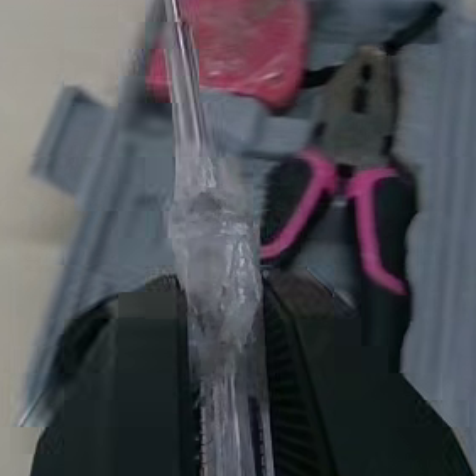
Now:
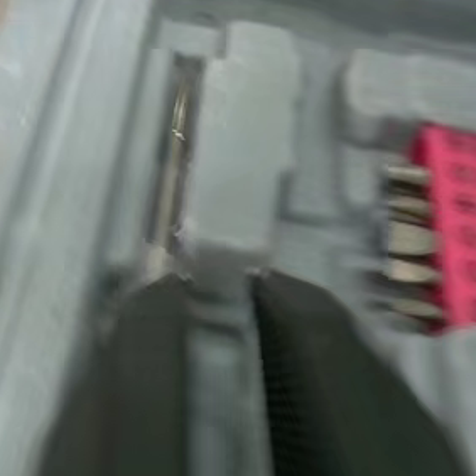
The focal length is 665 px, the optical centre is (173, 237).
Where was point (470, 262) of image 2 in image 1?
out of view
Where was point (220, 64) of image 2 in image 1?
out of view
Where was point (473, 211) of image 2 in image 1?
out of view
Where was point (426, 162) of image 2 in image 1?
out of view
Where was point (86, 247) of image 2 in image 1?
out of view
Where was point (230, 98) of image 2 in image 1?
out of view
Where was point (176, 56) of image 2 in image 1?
out of view
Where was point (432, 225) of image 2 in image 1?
out of view
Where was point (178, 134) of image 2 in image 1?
out of view
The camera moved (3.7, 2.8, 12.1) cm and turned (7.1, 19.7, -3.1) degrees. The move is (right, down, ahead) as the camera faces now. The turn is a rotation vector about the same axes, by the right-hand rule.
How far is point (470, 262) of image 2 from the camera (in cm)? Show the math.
In image 1: out of view, so can't triangulate
Depth ≈ 11.8 cm
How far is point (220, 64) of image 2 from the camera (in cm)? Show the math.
In image 1: out of view, so can't triangulate
Depth ≈ 13.3 cm
